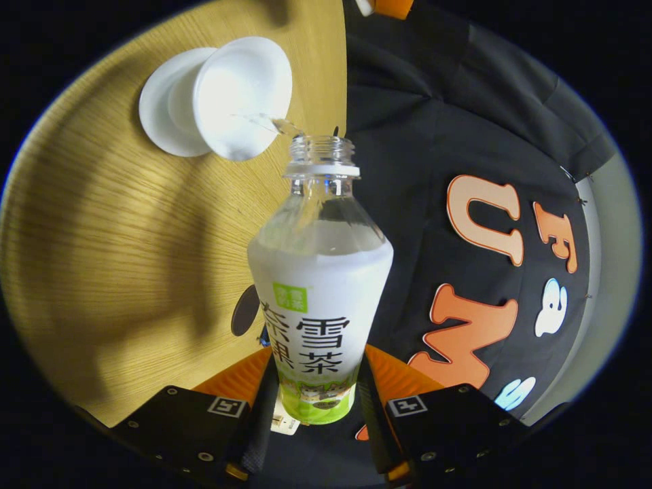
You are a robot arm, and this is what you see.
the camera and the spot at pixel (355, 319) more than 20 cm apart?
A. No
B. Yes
A. No
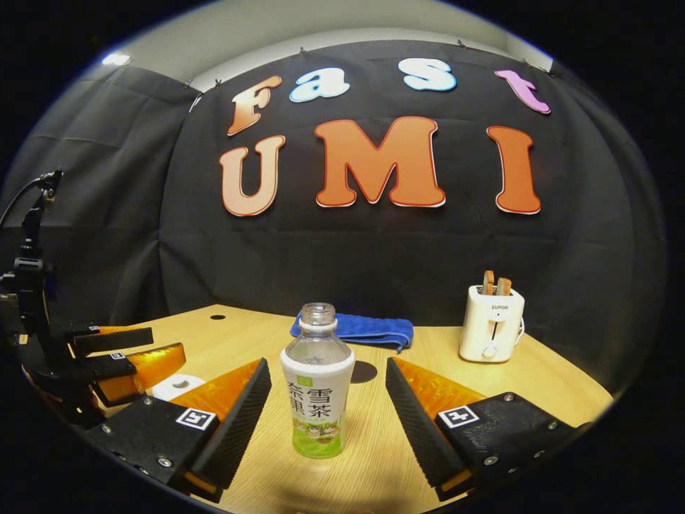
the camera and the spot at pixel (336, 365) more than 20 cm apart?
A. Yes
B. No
B. No
